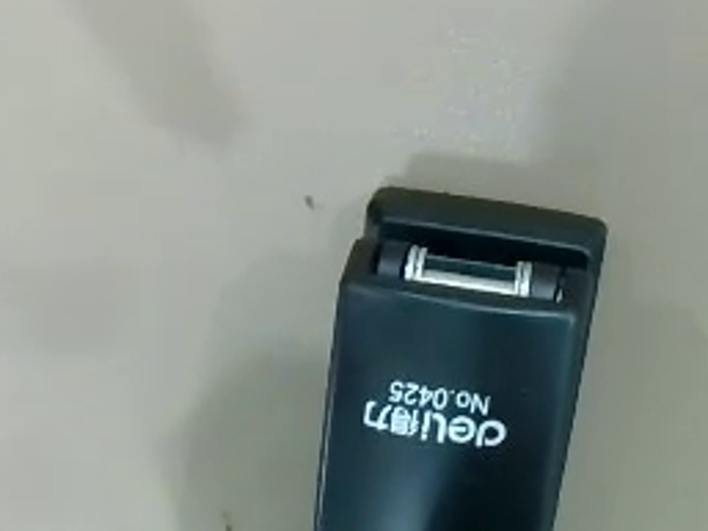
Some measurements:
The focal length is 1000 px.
pixel column 17, row 491 z distance from camera = 17.4 centimetres.
pixel column 56, row 257 z distance from camera = 15.4 centimetres.
pixel column 95, row 408 z distance from camera = 16.3 centimetres.
pixel column 566, row 510 z distance from camera = 14.9 centimetres.
pixel column 42, row 232 z distance from camera = 15.3 centimetres.
pixel column 122, row 466 z distance from camera = 16.6 centimetres.
